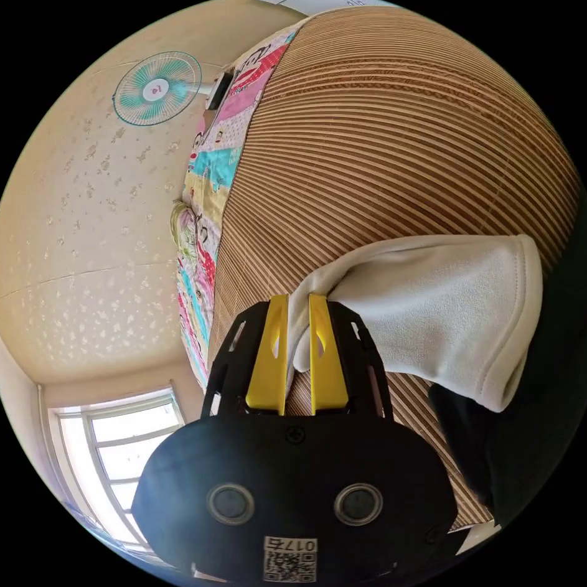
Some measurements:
distance from camera to the point at (208, 311)? Measure in mm.
It's 666 mm away.

Which object, the point at (188, 195) or the point at (257, 292), has more distance to the camera?
The point at (188, 195) is the more distant one.

camera-to-point at (301, 249) minus camera-to-point at (276, 384)? Measure in mm.
About 156 mm further away.

Need to know the nearer one: the point at (173, 246) or the point at (186, 322).
Looks like the point at (173, 246).

What distance separates the point at (276, 384) from the point at (301, 249)? Measure in mm.
Somewhere around 183 mm.

